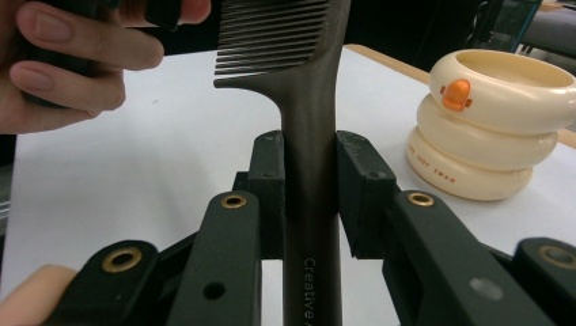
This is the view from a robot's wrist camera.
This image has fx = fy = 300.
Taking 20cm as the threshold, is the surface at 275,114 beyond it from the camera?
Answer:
Yes
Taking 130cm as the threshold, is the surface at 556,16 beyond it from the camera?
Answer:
Yes
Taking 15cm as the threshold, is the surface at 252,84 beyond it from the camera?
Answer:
No
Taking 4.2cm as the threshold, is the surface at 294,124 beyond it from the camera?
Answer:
Yes
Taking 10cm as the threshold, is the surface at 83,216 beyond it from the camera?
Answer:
Yes
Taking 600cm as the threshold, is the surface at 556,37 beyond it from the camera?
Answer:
No
